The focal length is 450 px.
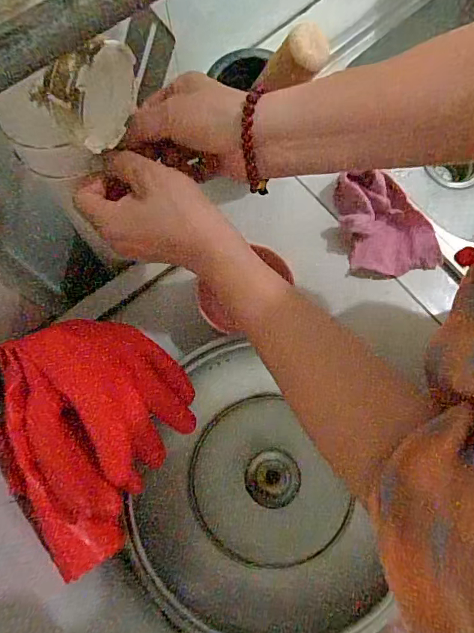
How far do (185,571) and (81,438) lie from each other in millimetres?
154

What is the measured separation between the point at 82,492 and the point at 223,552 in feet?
0.49

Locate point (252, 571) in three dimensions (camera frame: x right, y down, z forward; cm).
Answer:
(1.4, 24.2, 41.8)

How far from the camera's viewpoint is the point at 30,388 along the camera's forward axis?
40.4cm

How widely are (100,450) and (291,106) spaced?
0.32m

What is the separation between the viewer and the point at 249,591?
1.319 feet

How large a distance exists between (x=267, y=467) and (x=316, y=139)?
31.6cm

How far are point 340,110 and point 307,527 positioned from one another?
37.1cm

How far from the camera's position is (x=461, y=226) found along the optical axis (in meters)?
0.77

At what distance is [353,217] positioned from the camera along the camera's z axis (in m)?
0.54

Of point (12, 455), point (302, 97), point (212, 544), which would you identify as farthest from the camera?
point (212, 544)

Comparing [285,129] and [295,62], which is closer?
[285,129]

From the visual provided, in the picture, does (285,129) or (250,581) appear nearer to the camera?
(285,129)

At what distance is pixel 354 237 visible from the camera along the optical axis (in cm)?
54.1

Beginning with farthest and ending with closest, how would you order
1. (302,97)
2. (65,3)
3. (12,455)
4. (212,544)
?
(212,544), (12,455), (302,97), (65,3)

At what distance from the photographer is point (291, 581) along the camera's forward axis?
0.41m

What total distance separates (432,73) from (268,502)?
0.39m

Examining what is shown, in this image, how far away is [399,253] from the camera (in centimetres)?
53.2

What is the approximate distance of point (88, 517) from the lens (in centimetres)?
37.6

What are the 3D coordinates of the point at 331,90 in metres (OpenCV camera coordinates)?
(0.062, -0.149, 0.303)

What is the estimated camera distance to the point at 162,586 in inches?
15.22

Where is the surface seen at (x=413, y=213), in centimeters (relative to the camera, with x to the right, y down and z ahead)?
(20.6, -12.0, 52.9)

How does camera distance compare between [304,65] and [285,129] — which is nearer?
[285,129]
